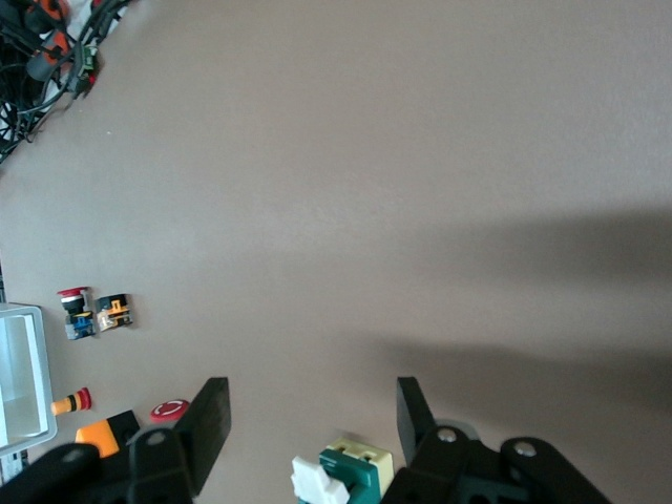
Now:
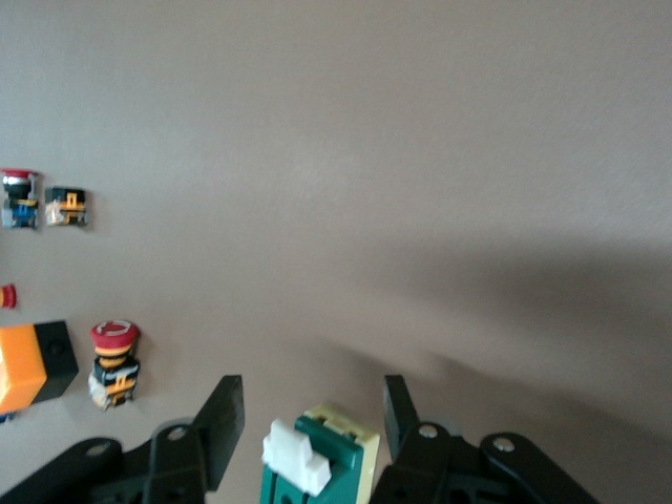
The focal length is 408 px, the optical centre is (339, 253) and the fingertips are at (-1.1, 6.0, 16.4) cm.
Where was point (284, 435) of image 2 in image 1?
[303, 468]
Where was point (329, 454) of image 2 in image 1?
[348, 477]
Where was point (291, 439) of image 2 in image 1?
[309, 470]
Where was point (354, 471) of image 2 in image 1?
[372, 489]
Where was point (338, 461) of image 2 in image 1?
[357, 482]
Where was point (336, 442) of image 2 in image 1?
[353, 466]
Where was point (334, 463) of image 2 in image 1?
[354, 484]
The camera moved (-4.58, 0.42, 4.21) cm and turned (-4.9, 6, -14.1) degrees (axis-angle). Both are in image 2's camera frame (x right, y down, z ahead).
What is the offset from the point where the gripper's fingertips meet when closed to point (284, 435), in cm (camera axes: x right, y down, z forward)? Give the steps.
Same point in image 1: (303, 468)
Lens distortion: small
With the camera's turn undone = (303, 468) rotated by (4.9, -6, 14.1) degrees = (216, 410)
Parallax in x = 216 - 284 = -68 px
Pixels from centre = 216 - 339 = -123 px
Depth = (focal length × move right - pixels from centre × move ahead) / parallax = (408 × (-4.58) - (-123) × 4.21) / (-68) = (-1868.64 - (-517.83)) / (-68) = -1350.81 / (-68) = 19.9 cm
Right of the camera = (x - centre x) × depth / focal length = (284 - 339) × 19.9 / 408 = -2.7 cm
Down from the camera = (y - centre y) × depth / focal length = (435 - 253) × 19.9 / 408 = 8.9 cm
Offset = (right, down, depth) - fingertips = (-2.7, 8.9, 19.9) - (-1.1, 6.0, 16.4) = (-1.6, 2.9, 3.5) cm
Between the fingers? no
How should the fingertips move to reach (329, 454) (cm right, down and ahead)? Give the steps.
Same point in image 1: (348, 477)
Lens distortion: small
With the camera's turn undone = (348, 477) rotated by (4.9, -6, 14.1) degrees = (257, 426)
Parallax in x = 257 - 329 = -72 px
Pixels from centre = 257 - 339 = -82 px
Depth = (focal length × move right - pixels from centre × move ahead) / parallax = (408 × (-4.58) - (-82) × 4.21) / (-72) = (-1868.64 - (-345.22)) / (-72) = -1523.42 / (-72) = 21.2 cm
Right of the camera = (x - centre x) × depth / focal length = (329 - 339) × 21.2 / 408 = -0.5 cm
Down from the camera = (y - centre y) × depth / focal length = (454 - 253) × 21.2 / 408 = 10.4 cm
Offset = (right, down, depth) - fingertips = (-0.5, 10.4, 21.2) - (-1.1, 6.0, 16.4) = (0.6, 4.4, 4.8) cm
Between the fingers? no
